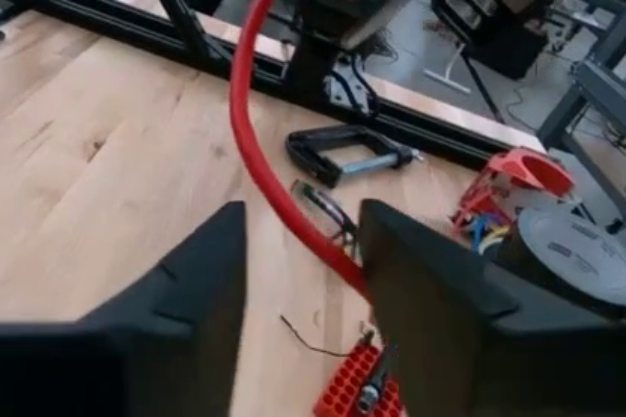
To line the gripper up with the red studded block, it needs to move 4 cm to the right.
Seen from the hand camera, aiming at the red studded block calls for a shift down.
In the gripper's forward direction, the gap from the tips to the red studded block measures 14 cm.
